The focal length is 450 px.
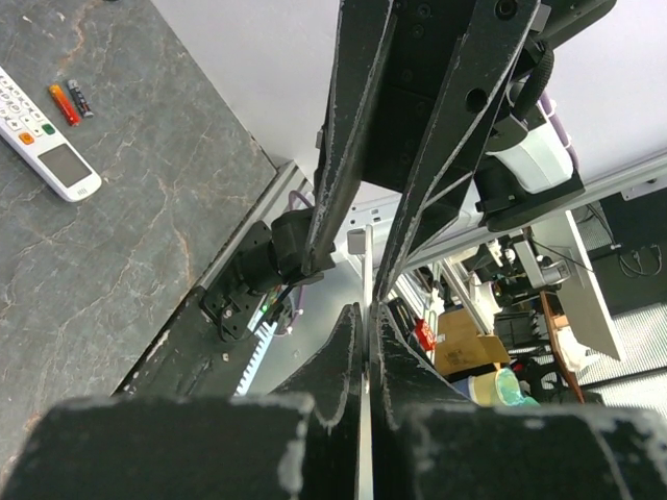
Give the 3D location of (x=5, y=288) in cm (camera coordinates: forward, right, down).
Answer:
(39.6, -27.1, 3.2)

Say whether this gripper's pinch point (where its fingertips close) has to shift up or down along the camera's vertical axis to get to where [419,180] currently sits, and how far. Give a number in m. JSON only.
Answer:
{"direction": "up", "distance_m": 0.045}

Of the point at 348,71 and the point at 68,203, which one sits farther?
the point at 68,203

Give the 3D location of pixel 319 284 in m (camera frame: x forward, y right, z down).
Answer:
(0.793, -0.023, 0.061)

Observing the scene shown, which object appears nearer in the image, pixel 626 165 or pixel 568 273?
pixel 626 165

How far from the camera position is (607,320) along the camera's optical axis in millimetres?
911

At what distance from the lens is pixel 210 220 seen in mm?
629

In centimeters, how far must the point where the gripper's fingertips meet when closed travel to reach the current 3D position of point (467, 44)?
10.3

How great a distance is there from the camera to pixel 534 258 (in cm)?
96.5

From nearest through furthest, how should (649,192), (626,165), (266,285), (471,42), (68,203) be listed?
(471,42)
(68,203)
(266,285)
(626,165)
(649,192)

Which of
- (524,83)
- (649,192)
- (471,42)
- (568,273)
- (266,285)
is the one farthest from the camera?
(568,273)

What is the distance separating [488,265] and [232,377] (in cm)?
113.8

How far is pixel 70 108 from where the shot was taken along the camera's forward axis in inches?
19.67

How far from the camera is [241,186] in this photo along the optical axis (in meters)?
0.713

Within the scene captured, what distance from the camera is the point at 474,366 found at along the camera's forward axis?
2923 mm

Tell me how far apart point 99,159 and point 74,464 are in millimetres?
553

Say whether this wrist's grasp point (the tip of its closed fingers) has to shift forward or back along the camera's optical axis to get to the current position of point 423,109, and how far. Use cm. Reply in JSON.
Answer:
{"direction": "forward", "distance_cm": 2.3}

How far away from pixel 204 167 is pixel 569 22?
1.723 feet

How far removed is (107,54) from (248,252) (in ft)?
0.990

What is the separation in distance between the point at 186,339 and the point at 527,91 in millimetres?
429

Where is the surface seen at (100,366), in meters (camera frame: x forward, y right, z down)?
(0.435, -0.215, 0.108)

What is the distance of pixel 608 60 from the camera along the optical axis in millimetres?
647

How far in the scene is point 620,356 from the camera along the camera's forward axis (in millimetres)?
926

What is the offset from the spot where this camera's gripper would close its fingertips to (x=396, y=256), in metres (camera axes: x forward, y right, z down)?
(0.010, 0.012, -0.017)

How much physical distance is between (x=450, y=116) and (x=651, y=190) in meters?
0.915

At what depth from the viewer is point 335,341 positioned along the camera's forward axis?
0.104 m
